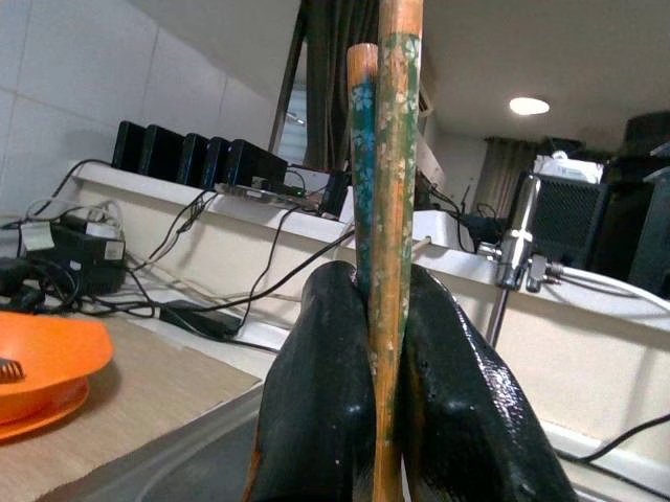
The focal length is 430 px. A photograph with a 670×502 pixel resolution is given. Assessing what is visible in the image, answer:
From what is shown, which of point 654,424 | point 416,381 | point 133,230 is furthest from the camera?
point 133,230

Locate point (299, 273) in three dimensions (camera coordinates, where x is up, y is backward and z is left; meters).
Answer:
(-0.045, -0.706, 0.059)

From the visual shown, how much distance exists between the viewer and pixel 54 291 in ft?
2.209

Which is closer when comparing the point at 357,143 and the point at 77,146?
the point at 357,143

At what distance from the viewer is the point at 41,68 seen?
823mm

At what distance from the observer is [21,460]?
0.332m

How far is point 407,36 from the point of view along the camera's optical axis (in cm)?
7.3

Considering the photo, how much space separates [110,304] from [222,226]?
0.744 ft

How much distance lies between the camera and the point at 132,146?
0.924 m

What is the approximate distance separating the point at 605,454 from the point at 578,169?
41.9 cm

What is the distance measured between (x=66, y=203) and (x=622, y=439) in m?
1.026

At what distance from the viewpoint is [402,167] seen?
7.3 centimetres

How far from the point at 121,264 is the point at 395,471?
858 mm

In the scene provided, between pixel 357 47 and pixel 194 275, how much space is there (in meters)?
0.766

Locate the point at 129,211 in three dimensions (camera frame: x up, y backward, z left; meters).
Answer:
(0.072, -0.871, 0.426)

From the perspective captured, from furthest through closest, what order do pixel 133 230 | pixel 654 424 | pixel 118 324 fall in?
pixel 133 230 > pixel 118 324 > pixel 654 424

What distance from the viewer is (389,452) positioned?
7.0 centimetres

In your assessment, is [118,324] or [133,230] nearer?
[118,324]

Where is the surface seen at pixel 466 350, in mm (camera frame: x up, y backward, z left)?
(-16, -64, -20)

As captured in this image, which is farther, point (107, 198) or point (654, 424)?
point (107, 198)

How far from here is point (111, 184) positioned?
862 mm

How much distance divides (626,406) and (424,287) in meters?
0.614

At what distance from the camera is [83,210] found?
84.9cm
